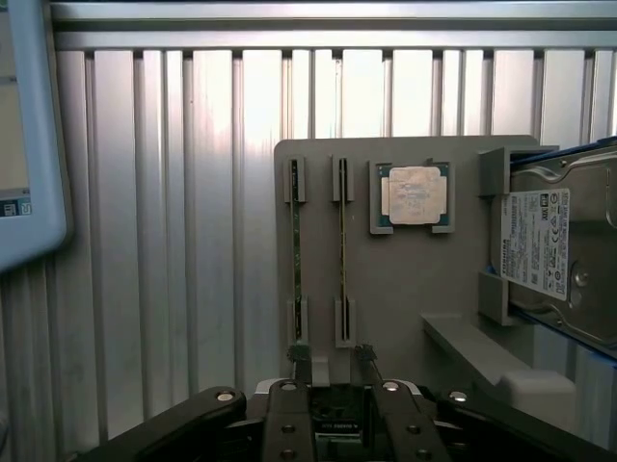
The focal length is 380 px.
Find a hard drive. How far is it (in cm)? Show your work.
Position in the image: (553, 226)
Edge pixels: (553, 153), (553, 326)
Apparent span = 326 - 153 = 173 px
Actual span ~ 10.3 cm
Distance from the camera = focal length * actual span / apparent span = 380 * 10.3 / 173 = 22.6 cm
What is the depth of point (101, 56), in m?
0.302
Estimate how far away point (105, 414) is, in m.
0.323
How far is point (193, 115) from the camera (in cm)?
30.6
